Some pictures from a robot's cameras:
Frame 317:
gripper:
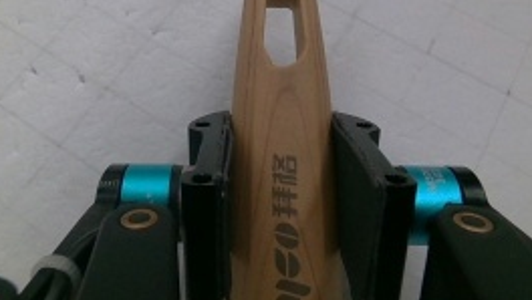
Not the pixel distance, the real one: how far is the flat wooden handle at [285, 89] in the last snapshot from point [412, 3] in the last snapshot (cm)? 7.5
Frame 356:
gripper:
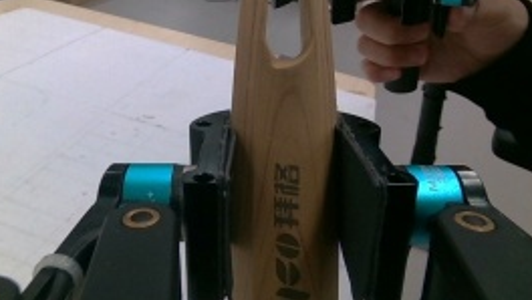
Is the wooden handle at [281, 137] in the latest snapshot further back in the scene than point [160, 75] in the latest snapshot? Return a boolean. False
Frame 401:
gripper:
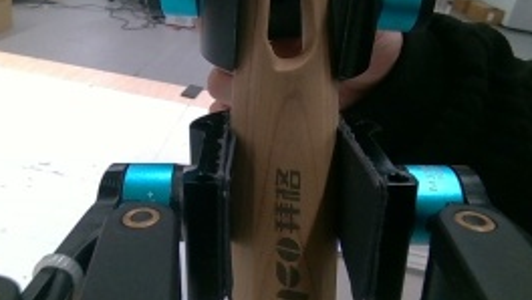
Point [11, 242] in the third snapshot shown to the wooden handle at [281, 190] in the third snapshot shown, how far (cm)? 28.3
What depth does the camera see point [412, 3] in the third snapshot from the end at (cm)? 13.5
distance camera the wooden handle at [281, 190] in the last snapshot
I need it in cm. 8.0
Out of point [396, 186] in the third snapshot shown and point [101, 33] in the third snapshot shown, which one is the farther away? point [101, 33] in the third snapshot shown
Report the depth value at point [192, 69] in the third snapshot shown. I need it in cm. 242.6
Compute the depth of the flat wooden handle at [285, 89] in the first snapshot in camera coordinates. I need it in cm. 8.2
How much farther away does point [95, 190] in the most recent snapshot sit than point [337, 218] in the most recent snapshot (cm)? 27.1
